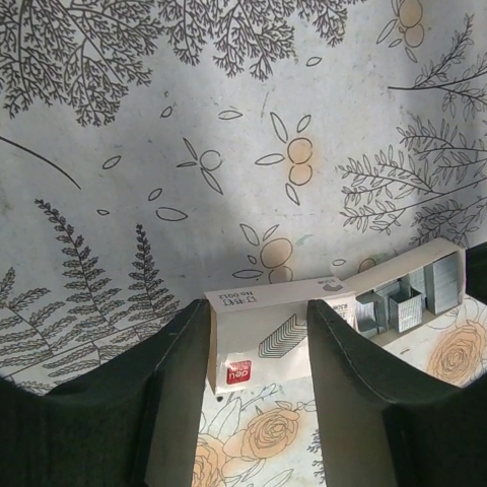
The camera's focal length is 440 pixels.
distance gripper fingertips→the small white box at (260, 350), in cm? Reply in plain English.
Roughly 1.6 centimetres.

